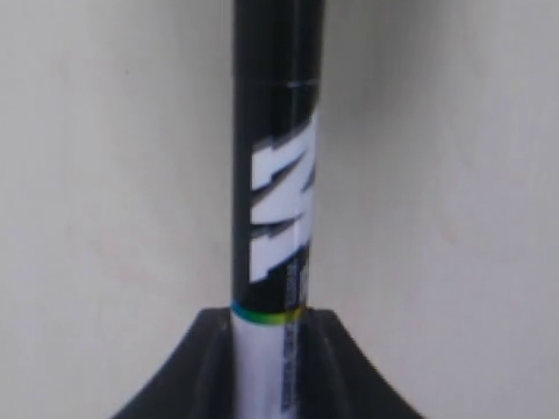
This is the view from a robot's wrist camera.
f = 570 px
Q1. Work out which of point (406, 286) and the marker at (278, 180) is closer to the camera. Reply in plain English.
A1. Looking at point (406, 286) and the marker at (278, 180), the camera sits closer to the marker at (278, 180).

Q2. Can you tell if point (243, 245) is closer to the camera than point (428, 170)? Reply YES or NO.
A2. YES

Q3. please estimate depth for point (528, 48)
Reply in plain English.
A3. The distance between the lens and point (528, 48) is 139mm.

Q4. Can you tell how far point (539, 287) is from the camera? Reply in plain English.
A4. The depth at point (539, 287) is 160mm.

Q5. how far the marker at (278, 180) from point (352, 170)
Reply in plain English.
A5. Straight-line distance, the marker at (278, 180) to point (352, 170): 68mm.

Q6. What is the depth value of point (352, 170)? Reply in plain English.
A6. From the lens, point (352, 170) is about 154mm away.

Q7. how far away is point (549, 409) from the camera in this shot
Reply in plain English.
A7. Point (549, 409) lies at roughly 172mm from the camera.

